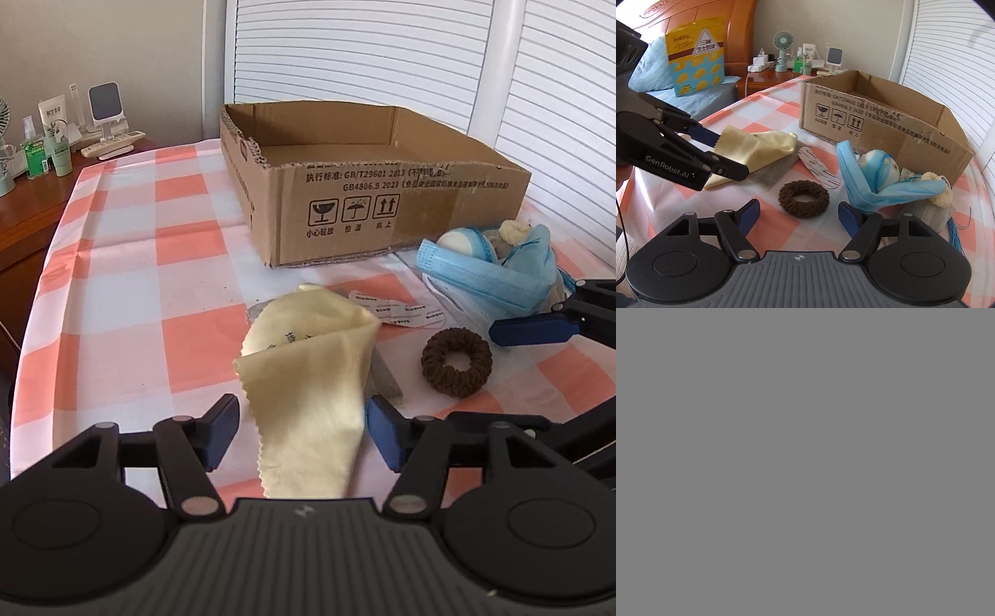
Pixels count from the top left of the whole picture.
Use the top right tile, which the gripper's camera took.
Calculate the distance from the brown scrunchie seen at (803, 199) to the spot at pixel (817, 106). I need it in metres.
roughly 0.130 metres
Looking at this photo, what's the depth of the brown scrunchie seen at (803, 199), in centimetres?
roughly 17.0 centimetres
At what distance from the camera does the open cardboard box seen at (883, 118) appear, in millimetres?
roughly 188 millimetres
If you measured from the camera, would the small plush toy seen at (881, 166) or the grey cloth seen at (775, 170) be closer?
the small plush toy
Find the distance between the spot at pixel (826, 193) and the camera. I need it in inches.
roughly 6.7 inches
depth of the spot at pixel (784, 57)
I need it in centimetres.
roughly 74.6 centimetres
